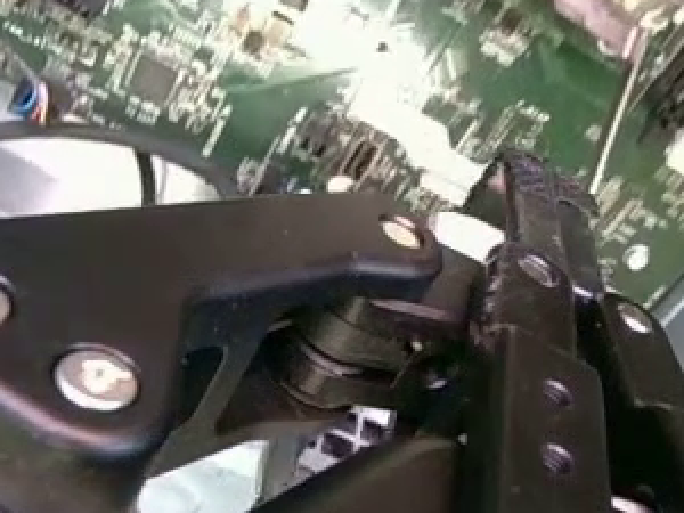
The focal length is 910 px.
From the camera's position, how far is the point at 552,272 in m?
0.123

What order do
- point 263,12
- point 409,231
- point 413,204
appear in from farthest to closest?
point 413,204
point 263,12
point 409,231

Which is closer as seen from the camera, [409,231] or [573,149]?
[409,231]

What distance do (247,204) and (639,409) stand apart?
0.168 feet

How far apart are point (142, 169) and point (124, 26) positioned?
1.72 inches

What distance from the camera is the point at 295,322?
0.110 metres

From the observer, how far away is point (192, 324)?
87 millimetres

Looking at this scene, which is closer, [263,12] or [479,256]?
[479,256]

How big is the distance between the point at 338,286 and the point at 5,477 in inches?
1.77

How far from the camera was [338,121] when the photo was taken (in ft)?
0.831

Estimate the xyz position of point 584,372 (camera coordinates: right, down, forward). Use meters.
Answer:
(0.027, 0.013, 0.097)

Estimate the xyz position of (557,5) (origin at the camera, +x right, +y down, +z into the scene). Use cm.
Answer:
(5.2, -6.0, 21.3)

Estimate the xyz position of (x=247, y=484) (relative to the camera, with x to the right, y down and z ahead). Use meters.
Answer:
(-0.022, 0.054, 0.218)

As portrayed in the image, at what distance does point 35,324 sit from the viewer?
75mm

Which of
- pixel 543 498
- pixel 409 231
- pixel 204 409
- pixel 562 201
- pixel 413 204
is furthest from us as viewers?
pixel 413 204

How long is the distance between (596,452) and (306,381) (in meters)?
0.039

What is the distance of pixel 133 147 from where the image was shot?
258mm

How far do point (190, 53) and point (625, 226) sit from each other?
0.433ft

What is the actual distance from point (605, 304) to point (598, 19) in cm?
10.9

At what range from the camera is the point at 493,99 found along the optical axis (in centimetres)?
24.4

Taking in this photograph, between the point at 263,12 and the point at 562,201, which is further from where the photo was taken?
the point at 263,12

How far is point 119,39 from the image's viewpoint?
249mm

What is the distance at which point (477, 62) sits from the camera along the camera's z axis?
0.783 feet
